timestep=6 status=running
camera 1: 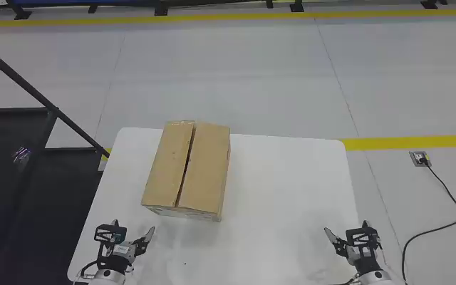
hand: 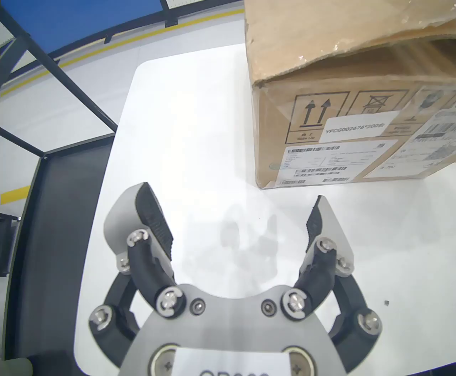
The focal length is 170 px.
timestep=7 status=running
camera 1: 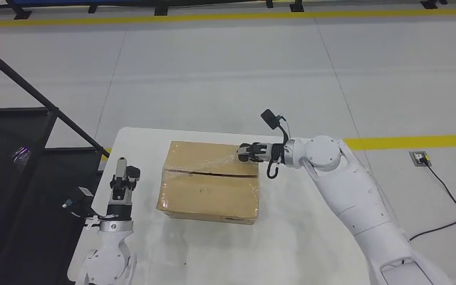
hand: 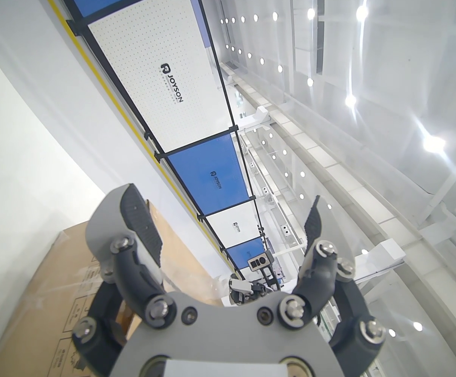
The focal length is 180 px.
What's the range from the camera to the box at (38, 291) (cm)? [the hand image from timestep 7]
approximately 18.7 cm
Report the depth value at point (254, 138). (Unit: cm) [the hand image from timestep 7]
approximately 1038.8 cm
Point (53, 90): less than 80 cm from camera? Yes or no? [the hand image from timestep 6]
no
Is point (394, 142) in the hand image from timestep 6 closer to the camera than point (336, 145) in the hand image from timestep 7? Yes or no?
yes
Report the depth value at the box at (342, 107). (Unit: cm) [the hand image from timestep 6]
approximately 11.3 cm
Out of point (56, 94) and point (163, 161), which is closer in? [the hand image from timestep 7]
point (56, 94)
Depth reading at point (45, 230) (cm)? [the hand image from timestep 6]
approximately 51.5 cm
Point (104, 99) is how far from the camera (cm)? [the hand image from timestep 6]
approximately 134.7 cm
